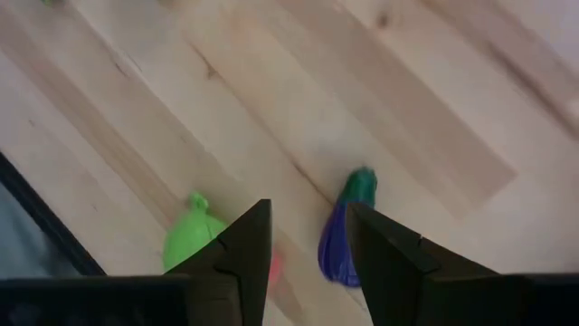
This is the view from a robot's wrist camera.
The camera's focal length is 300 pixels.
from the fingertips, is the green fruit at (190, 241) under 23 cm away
Yes
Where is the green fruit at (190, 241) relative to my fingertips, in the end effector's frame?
Left: 7.3 cm, down: 5.9 cm, forward: 6.4 cm
